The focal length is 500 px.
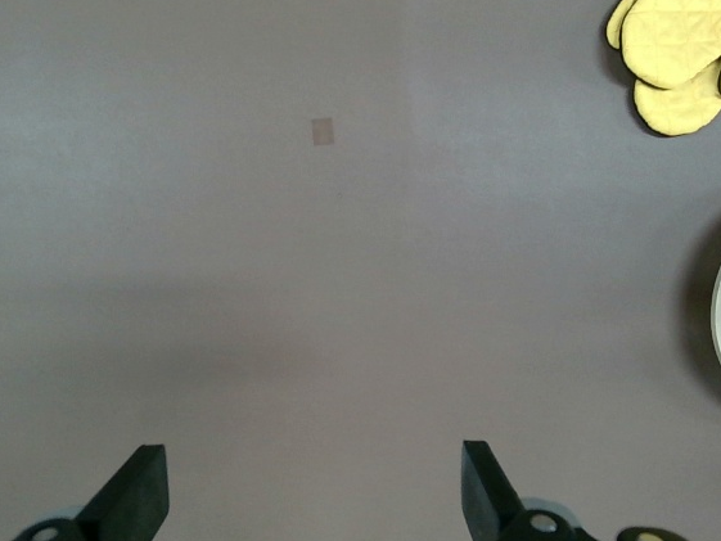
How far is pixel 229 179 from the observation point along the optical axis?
0.559 meters

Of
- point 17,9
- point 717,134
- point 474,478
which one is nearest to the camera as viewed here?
point 474,478

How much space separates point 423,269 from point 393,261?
3.5cm

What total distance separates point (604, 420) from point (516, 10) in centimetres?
48.9

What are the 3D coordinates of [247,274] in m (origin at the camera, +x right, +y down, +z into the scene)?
(-0.131, 0.004, 0.575)

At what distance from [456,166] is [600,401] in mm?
332

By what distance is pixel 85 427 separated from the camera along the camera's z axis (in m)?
0.597

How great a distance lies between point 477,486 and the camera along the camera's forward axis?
0.432 feet

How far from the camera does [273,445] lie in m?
0.604

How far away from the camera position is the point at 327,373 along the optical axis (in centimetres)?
59.3

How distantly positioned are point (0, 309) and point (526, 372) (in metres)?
0.628

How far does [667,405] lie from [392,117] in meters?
0.477

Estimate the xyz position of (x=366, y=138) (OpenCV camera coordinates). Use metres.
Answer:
(0.007, -0.149, 0.558)

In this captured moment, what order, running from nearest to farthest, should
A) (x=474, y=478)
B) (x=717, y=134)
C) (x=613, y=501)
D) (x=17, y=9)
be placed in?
1. (x=474, y=478)
2. (x=17, y=9)
3. (x=717, y=134)
4. (x=613, y=501)

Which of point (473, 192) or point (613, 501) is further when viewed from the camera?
point (613, 501)

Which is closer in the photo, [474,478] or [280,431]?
[474,478]

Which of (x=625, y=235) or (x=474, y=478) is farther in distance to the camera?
(x=625, y=235)

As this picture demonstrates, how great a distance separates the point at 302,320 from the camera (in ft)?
1.915

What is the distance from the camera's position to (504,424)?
607mm

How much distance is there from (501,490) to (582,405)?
1.807ft

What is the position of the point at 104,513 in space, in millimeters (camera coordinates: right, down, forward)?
(-59, 56, 113)

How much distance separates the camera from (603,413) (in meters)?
0.608

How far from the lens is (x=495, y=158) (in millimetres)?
565
